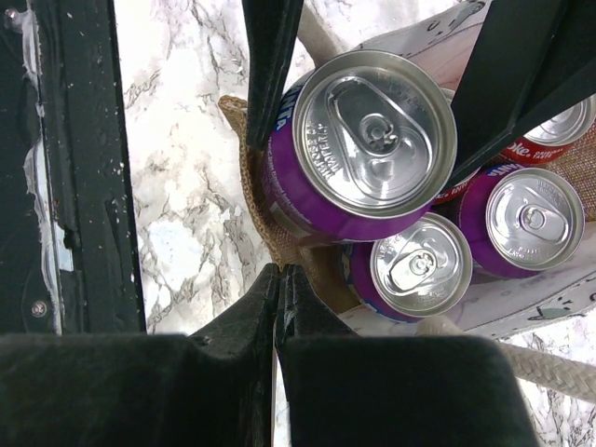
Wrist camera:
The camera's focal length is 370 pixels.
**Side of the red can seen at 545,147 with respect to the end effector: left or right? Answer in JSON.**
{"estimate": "right"}

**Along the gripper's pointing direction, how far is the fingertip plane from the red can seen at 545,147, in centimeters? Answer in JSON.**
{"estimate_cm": 7.4}

